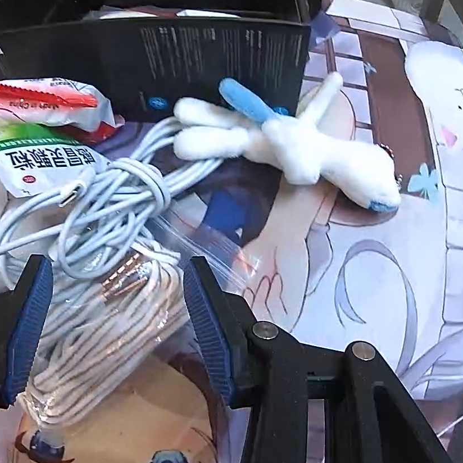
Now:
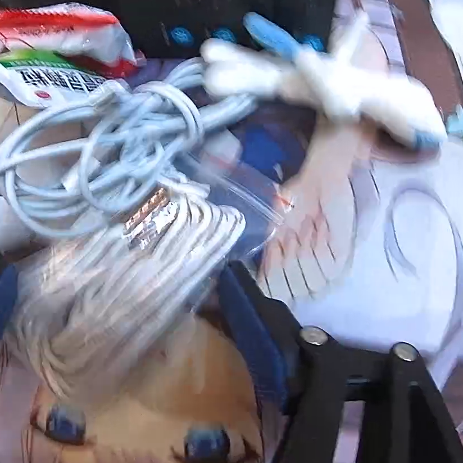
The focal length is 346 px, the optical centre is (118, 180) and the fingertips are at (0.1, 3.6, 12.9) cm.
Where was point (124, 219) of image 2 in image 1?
[102, 280]
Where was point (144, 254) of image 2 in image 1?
[117, 311]
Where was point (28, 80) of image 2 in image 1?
[16, 163]
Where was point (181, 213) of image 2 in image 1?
[152, 278]
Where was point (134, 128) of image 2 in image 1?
[108, 204]
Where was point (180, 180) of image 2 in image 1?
[153, 247]
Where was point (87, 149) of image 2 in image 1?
[64, 231]
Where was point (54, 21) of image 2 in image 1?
[41, 98]
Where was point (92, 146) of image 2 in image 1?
[68, 228]
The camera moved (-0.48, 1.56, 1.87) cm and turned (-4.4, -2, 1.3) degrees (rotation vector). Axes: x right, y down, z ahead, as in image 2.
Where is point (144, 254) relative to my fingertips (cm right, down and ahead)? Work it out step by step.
In image 1: (117, 311)
Lens distortion: too large to triangulate
Depth ≈ 13.1 cm
Right of the camera = (x - centre x) × depth / focal length = (144 - 118) × 13.1 / 346 = 1.0 cm
Down from the camera = (y - centre y) × depth / focal length = (254 - 180) × 13.1 / 346 = 2.8 cm
Offset = (right, down, depth) - fingertips = (1.0, 2.8, 13.1) - (0.1, 3.6, 12.9) = (0.9, -0.8, 0.2) cm
Is that point where the fingertips would close? yes
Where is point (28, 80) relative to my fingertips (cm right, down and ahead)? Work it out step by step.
In image 1: (16, 163)
Lens distortion: too large to triangulate
Depth ≈ 13.7 cm
Right of the camera ≈ -3.7 cm
Down from the camera ≈ -4.2 cm
Offset = (right, down, depth) - fingertips = (-3.7, -4.2, 13.7) - (0.1, 3.6, 12.9) = (-3.8, -7.8, 0.8) cm
Is that point where the fingertips would close? no
